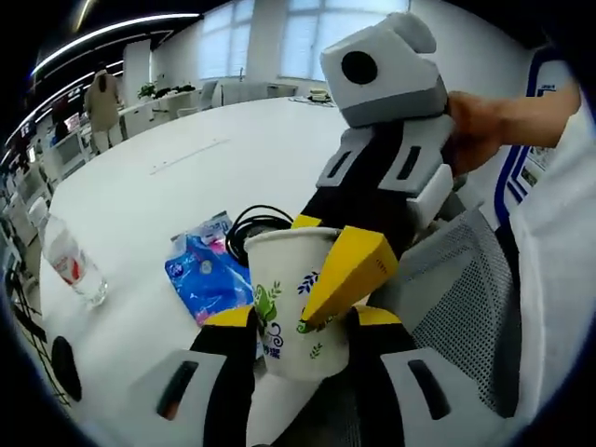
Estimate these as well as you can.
<question>At what distance from the camera does the spot at x=311, y=97 appear?
[A] 86 cm
[B] 411 cm
[C] 244 cm
[D] 145 cm</question>
<answer>D</answer>
<question>Can you tell me whether the spot at x=233, y=275 or the spot at x=273, y=198 is closer to the camera?
[A] the spot at x=233, y=275
[B] the spot at x=273, y=198</question>
<answer>A</answer>
<question>Camera-wise, the spot at x=416, y=264 or the spot at x=350, y=292, which is closer?
[A] the spot at x=416, y=264
[B] the spot at x=350, y=292</question>
<answer>B</answer>
<question>Which object lies further away from the lens, the spot at x=155, y=327 or the spot at x=274, y=59?
[A] the spot at x=155, y=327
[B] the spot at x=274, y=59</question>
<answer>B</answer>
<question>Estimate the true distance between the spot at x=155, y=327 and the spot at x=350, y=292.
[A] 24 cm
[B] 34 cm</question>
<answer>A</answer>
